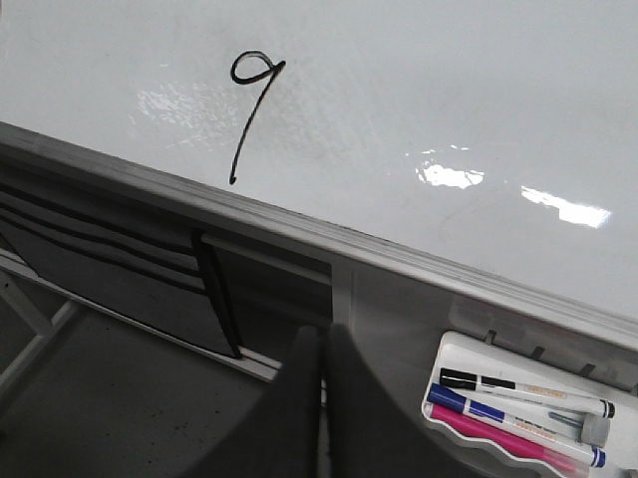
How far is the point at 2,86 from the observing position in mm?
432

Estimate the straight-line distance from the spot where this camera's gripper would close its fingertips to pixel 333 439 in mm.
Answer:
44

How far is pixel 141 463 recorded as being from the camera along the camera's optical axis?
1055 mm

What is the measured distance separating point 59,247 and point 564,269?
2.037 ft

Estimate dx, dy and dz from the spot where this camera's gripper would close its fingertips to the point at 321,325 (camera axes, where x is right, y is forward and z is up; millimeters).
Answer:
(-2, 444, -80)

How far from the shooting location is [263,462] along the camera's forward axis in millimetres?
63

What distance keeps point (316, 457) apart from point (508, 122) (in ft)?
0.918

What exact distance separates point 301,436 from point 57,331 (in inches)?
52.38

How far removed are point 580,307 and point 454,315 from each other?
0.139 m

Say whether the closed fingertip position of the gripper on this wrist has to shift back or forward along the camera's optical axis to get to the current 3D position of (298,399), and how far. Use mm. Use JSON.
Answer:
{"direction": "back", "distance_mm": 37}

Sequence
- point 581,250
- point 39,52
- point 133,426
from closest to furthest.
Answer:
1. point 581,250
2. point 39,52
3. point 133,426

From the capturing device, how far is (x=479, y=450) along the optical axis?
1.349 feet

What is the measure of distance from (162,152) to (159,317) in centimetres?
39.3

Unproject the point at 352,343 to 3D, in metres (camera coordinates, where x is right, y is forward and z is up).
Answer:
(0.006, 0.100, -0.024)

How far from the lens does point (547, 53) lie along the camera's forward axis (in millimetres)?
290

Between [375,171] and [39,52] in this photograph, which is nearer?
[375,171]

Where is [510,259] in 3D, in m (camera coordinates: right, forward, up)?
(0.121, 0.315, -0.020)

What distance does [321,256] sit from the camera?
372 millimetres

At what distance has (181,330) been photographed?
715 millimetres

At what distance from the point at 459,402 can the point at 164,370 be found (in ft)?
3.054

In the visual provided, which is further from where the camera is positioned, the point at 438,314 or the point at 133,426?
the point at 133,426

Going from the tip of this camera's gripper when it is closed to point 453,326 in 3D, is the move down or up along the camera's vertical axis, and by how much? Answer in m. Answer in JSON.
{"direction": "down", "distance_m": 0.057}

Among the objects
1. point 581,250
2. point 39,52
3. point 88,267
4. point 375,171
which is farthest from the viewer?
point 88,267

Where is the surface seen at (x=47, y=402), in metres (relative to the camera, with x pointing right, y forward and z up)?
(-0.647, 1.156, -0.410)

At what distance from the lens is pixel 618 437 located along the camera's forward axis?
0.403 metres

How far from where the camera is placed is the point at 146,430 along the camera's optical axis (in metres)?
1.101
